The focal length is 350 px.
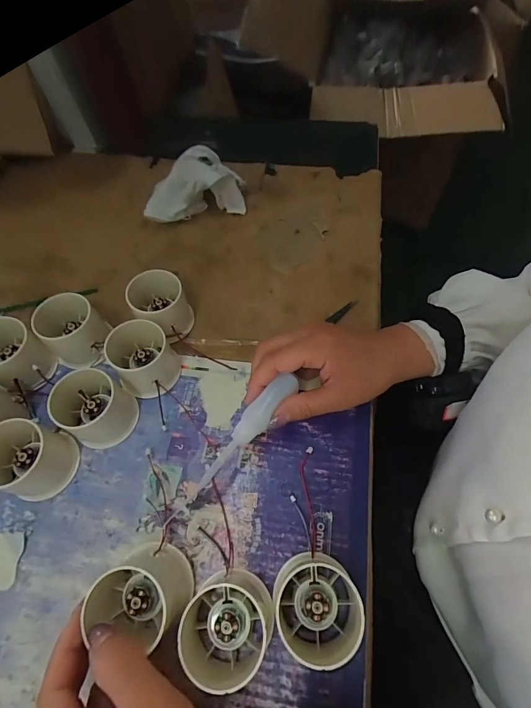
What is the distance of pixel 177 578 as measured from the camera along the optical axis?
0.25m

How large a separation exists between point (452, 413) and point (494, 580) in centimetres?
12.7

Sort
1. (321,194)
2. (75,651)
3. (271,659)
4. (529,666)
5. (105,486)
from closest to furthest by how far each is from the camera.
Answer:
(529,666) → (75,651) → (271,659) → (105,486) → (321,194)

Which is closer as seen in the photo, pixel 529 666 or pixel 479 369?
pixel 529 666

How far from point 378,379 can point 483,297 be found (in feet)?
0.43

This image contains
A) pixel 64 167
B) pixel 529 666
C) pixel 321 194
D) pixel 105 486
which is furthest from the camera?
pixel 64 167

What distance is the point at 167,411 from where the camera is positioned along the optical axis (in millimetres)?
319

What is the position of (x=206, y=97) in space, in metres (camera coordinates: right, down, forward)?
(-0.146, -0.634, 0.867)

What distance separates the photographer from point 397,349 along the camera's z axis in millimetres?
274

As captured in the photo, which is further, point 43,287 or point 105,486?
point 43,287

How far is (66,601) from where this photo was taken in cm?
25.2

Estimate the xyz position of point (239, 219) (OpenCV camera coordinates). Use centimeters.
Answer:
(-3.2, -16.5, 43.1)

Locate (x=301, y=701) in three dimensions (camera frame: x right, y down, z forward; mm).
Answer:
(23, 222, 224)

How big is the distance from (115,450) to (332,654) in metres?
0.22

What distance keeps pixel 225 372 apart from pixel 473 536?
0.737 feet

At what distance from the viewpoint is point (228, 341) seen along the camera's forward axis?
35.0 centimetres

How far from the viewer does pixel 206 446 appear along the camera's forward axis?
30.2 cm

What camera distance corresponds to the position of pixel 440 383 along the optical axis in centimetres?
29.6

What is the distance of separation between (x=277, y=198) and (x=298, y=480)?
0.34 m

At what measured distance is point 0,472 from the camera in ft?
0.92

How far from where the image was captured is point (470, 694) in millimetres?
263

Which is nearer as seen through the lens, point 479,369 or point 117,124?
point 479,369

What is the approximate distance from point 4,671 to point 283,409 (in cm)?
25.7
